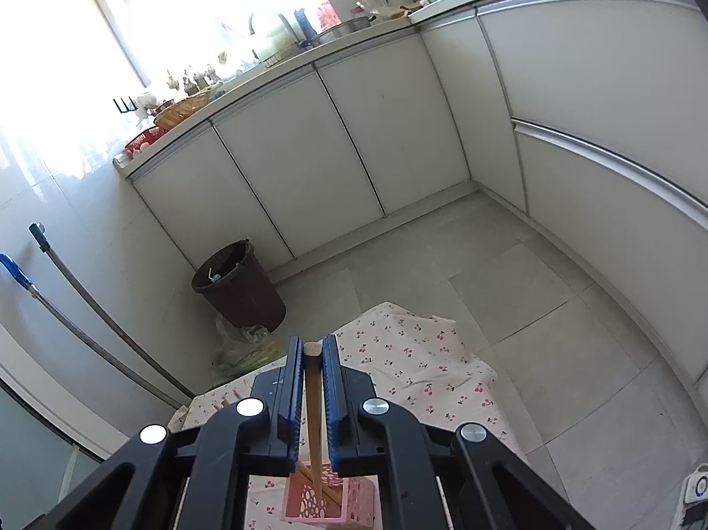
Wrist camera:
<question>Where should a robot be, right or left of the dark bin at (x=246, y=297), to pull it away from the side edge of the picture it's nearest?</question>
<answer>Right.</answer>
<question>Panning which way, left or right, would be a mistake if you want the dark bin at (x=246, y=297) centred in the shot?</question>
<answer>Right.</answer>
